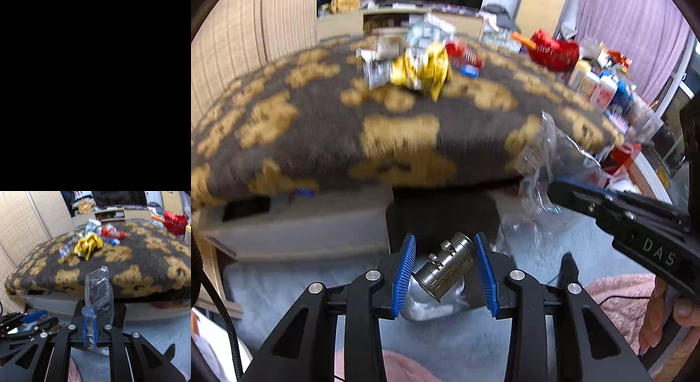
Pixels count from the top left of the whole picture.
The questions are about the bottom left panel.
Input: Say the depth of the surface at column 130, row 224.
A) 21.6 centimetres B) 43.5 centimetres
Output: B) 43.5 centimetres
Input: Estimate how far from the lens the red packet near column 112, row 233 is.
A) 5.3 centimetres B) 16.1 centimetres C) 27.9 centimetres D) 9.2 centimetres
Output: C) 27.9 centimetres
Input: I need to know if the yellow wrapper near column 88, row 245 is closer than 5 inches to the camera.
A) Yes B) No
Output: B) No
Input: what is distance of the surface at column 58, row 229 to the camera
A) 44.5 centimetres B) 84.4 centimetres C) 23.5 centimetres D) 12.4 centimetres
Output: B) 84.4 centimetres
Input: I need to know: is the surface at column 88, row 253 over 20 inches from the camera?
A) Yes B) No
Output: B) No
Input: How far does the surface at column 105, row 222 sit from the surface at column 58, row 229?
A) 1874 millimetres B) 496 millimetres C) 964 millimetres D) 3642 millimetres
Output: C) 964 millimetres
